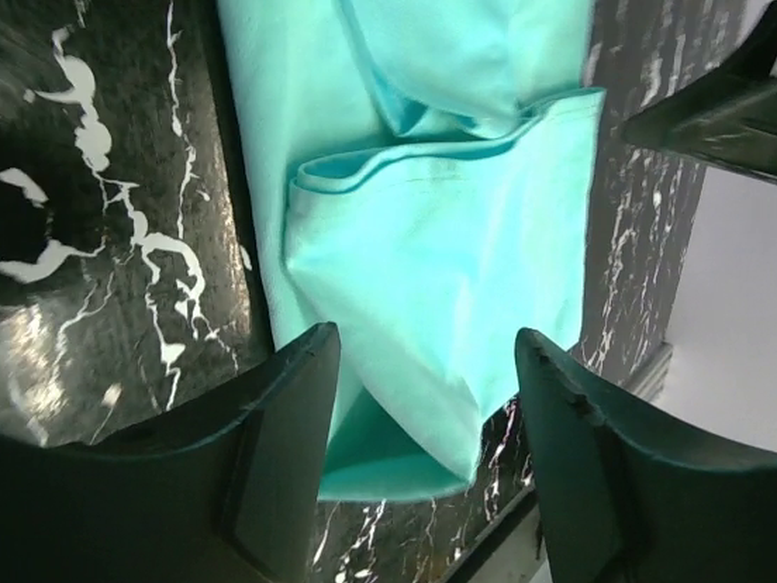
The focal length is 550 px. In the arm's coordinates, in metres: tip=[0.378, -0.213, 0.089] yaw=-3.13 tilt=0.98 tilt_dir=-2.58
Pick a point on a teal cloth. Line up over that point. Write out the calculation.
Teal cloth: at (418, 120)
Where the gripper would land: (263, 270)
Offset right in the image ~ 0.072 m
Offset up in the image ~ 0.044 m
Image right, in the arm's axes = (cos(yaw), sin(yaw)) = (cos(-3.13), sin(-3.13)) = (-1.000, -0.012)
Image up, in the arm's axes = (-sin(yaw), cos(yaw)) = (0.012, -1.000)
Move = offset right * image right + offset up * image up = 0.072 * (-1.000, -0.012) + 0.044 * (0.012, -1.000) = (-0.071, -0.045) m
Goal = tip + move = (0.378, -0.213) + (-0.071, -0.045) = (0.307, -0.258) m
Distance to move = sqrt((-0.071)**2 + (-0.045)**2) = 0.084 m
Lined up to begin with (within 0.02 m)? 0.084 >= 0.02, so no
